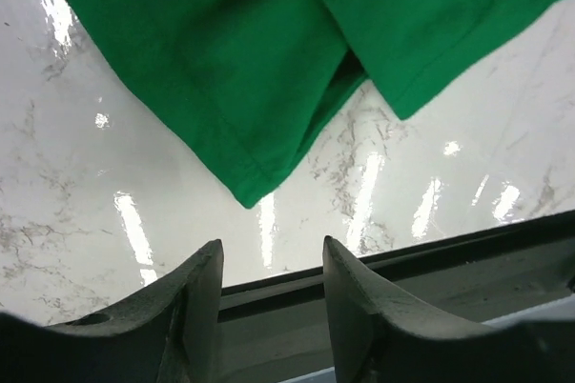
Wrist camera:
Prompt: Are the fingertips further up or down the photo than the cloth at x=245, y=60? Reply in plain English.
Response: In the photo, the fingertips appear further down.

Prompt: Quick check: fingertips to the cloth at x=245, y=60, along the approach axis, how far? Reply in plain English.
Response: The forward offset of the cloth at x=245, y=60 from the gripper's fingertips along the gripper's pointing direction is 0.043 meters.

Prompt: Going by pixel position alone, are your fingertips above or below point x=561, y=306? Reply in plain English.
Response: In the frame, the fingertips are above point x=561, y=306.

